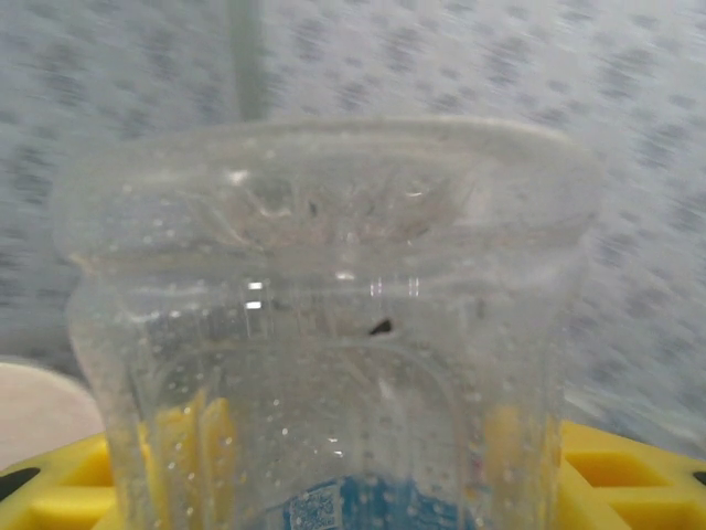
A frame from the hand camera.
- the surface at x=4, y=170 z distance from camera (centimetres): 33
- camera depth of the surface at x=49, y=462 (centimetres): 7
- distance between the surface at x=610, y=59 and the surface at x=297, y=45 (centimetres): 35
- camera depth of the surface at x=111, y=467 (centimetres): 7
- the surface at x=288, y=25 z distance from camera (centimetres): 52
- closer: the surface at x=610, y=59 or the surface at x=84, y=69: surface at x=84, y=69
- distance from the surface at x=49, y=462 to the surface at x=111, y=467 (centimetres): 1
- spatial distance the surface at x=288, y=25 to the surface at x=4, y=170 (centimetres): 35
